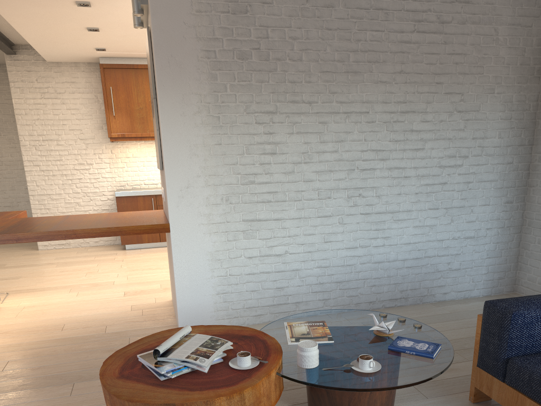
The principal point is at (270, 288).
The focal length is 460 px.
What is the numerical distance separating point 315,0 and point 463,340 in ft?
9.10

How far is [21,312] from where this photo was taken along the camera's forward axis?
4.47 metres

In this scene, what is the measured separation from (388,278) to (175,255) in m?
1.92

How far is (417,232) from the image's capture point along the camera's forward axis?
4155mm

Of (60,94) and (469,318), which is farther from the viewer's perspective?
(60,94)

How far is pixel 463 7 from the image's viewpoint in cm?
372

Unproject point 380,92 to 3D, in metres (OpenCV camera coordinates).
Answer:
(0.89, -1.58, 3.72)

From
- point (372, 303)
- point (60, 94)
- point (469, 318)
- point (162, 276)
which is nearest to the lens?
point (469, 318)

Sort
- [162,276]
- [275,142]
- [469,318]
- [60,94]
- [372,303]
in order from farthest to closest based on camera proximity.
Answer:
[60,94]
[162,276]
[372,303]
[469,318]
[275,142]

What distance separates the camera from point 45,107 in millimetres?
6998

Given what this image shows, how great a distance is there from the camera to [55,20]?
482cm

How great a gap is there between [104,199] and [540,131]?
6184mm

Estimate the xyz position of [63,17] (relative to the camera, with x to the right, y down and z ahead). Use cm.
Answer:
(-212, -278, 472)

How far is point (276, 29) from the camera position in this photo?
11.1 ft

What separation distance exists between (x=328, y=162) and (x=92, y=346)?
2.40 m

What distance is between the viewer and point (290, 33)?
11.2 ft

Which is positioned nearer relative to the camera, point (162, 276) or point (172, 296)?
point (172, 296)

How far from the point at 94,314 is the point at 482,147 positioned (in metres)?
3.85

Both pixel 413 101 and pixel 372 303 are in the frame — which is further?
pixel 372 303

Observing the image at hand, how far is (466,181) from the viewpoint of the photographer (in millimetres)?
4146

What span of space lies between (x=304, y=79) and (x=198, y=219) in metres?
1.35

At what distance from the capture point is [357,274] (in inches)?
162

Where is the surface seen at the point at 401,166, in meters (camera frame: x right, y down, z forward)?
(1.12, -1.05, 3.95)
